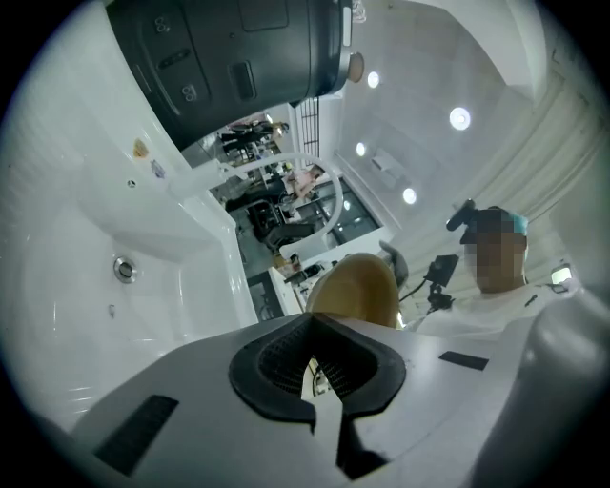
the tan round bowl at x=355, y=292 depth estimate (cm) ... 15
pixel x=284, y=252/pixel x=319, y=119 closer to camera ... pixel x=284, y=252
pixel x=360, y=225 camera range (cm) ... 535
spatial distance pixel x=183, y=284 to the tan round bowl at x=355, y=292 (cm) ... 44
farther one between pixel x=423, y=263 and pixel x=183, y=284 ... pixel x=423, y=263
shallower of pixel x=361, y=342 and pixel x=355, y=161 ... pixel x=361, y=342
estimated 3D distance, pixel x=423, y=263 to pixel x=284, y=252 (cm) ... 271
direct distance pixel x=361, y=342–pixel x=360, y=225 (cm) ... 569
